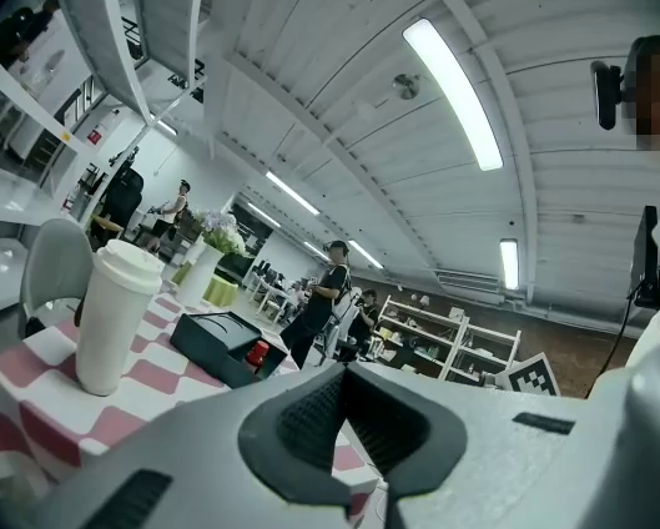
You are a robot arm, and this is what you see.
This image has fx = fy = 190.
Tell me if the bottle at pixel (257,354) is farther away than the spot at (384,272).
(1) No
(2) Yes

1

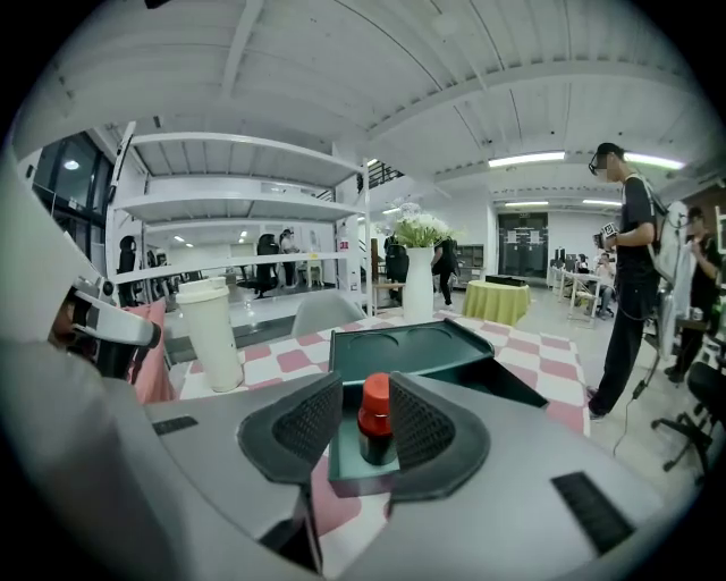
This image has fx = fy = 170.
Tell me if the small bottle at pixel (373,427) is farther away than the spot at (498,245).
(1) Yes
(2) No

2

